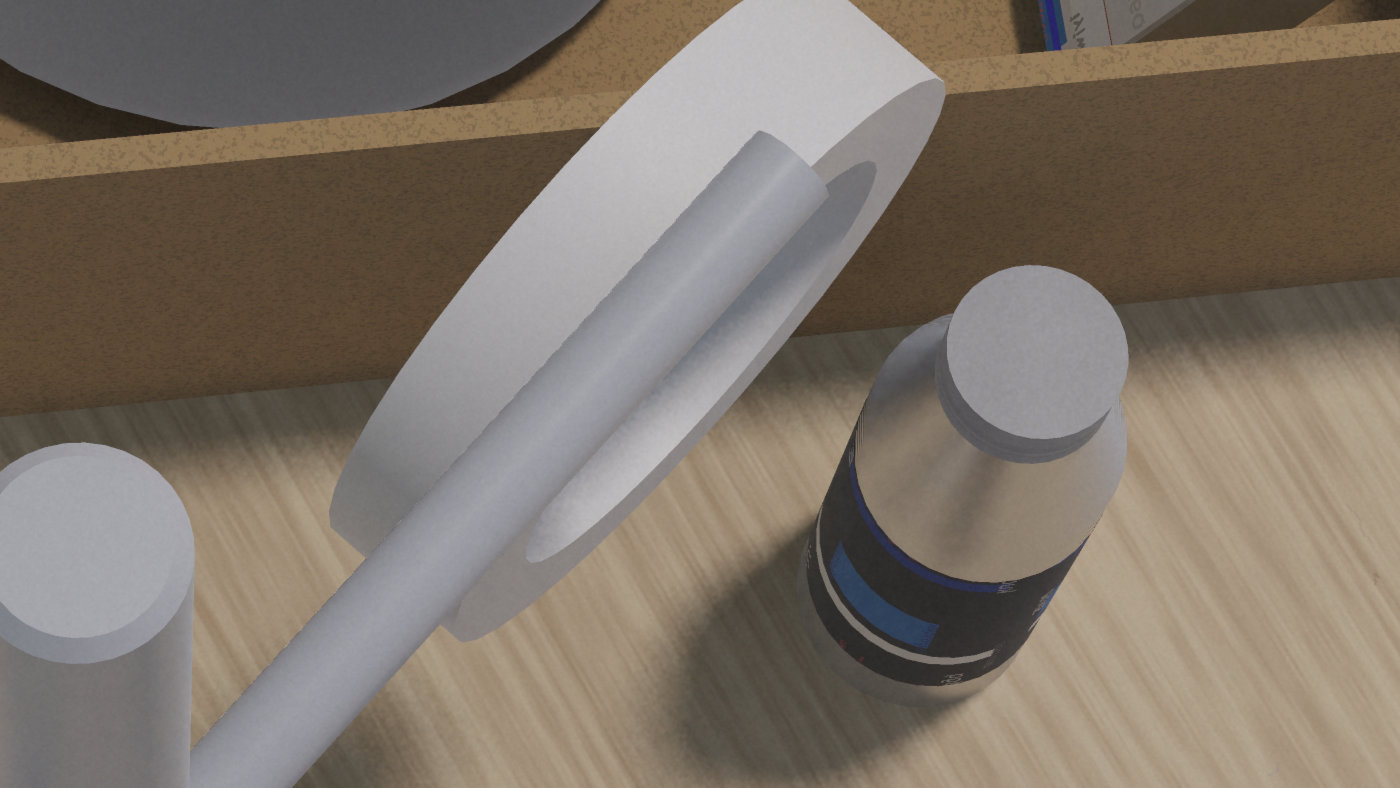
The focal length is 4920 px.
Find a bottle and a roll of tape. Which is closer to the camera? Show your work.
Bottle: pixel (967, 488), depth ≈ 82.0 cm
Roll of tape: pixel (603, 231), depth ≈ 65.8 cm
Depths: 65.8 < 82.0
Closer: roll of tape
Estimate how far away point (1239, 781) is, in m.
0.924
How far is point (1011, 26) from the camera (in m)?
0.966
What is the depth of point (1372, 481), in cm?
94.7
